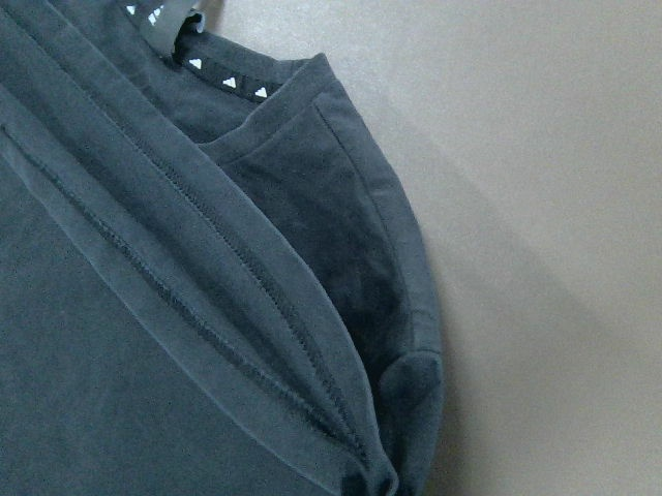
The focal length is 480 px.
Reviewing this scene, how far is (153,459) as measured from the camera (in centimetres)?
20.8

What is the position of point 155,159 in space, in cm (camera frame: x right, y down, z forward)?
(-8.1, -4.0, 22.0)

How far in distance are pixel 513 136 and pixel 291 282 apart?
11.7 centimetres

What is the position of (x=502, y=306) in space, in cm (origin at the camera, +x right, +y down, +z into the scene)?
(7.2, 2.5, 20.2)

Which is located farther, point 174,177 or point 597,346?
point 174,177

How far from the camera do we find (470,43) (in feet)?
0.729

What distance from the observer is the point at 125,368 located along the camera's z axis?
0.720 feet

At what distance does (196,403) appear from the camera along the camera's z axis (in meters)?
0.208

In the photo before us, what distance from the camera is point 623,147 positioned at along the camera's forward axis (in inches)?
7.98

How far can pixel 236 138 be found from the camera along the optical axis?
221 millimetres

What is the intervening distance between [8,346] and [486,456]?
226 mm

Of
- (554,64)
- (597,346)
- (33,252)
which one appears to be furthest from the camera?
(33,252)

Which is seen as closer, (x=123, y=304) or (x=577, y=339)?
(x=577, y=339)

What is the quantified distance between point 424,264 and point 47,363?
18.3 centimetres

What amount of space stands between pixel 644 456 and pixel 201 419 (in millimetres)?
179

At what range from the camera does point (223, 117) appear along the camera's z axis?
23.0 centimetres

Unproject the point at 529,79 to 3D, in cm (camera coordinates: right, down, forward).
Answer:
(8.8, -7.5, 21.5)

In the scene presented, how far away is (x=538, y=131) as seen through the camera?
210 millimetres

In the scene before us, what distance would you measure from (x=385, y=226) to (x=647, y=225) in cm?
10.7

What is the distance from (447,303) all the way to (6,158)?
8.98 inches

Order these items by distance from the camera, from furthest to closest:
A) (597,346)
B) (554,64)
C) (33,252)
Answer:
(33,252) > (554,64) > (597,346)

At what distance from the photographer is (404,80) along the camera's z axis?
22.5 cm

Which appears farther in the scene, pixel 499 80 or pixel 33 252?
pixel 33 252
